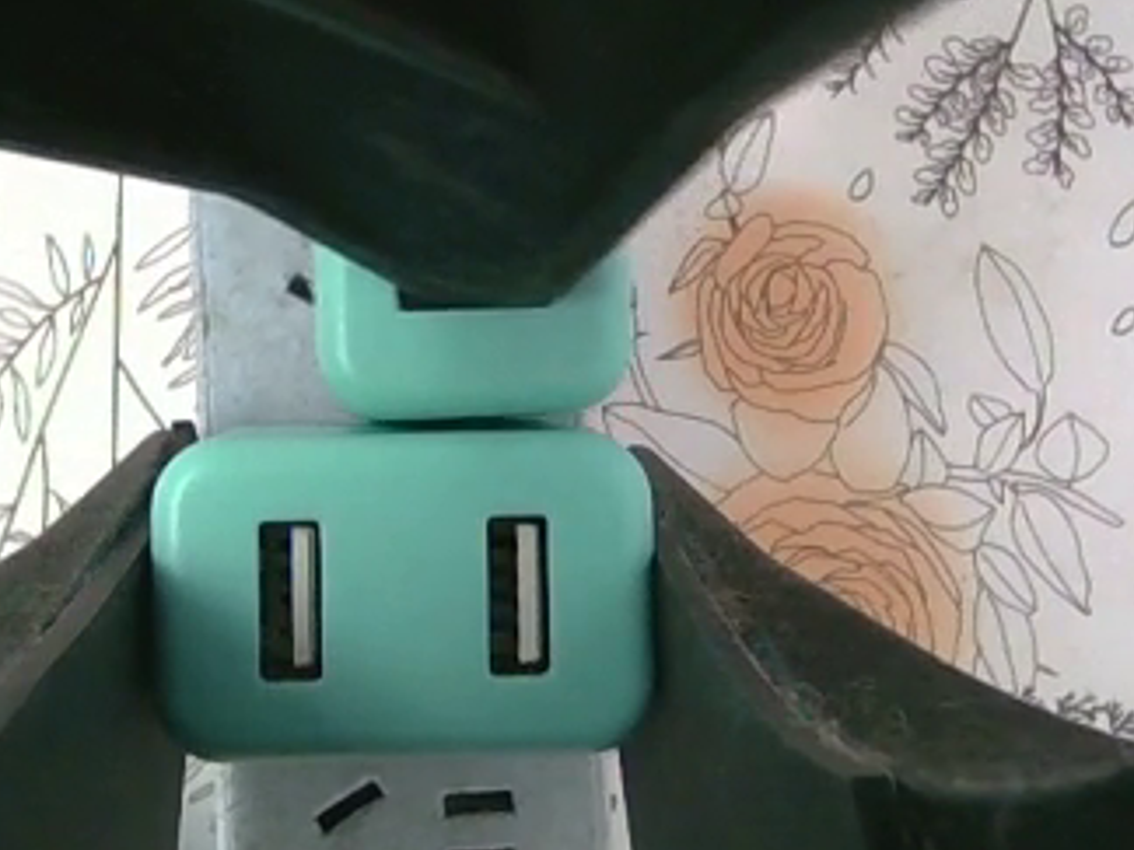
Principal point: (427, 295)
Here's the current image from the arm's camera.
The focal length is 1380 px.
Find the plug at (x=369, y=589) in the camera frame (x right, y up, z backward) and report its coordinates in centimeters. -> [-0.5, -2.3, -10.8]
